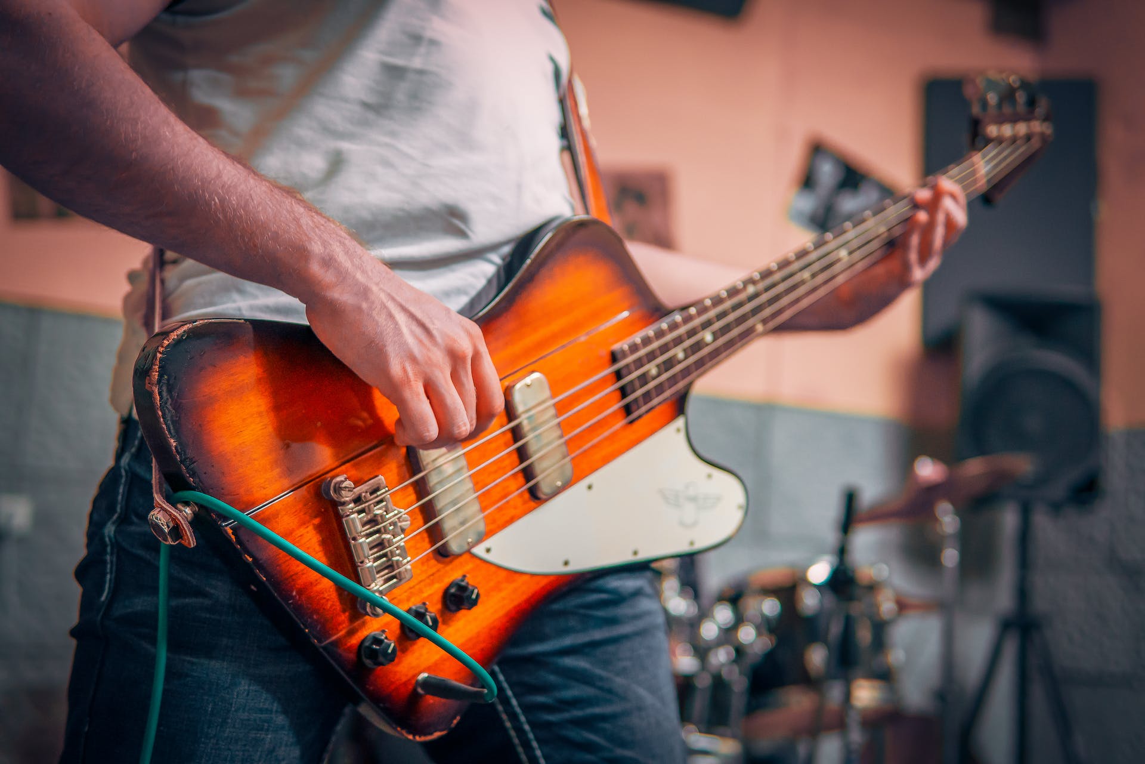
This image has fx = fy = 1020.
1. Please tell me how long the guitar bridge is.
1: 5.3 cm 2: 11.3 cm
2: 11.3 cm
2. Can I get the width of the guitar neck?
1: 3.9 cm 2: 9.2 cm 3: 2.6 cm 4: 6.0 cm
4: 6.0 cm
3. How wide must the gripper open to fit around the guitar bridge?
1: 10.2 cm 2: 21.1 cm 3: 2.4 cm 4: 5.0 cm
4: 5.0 cm
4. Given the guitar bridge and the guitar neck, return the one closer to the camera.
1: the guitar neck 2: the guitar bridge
2: the guitar bridge
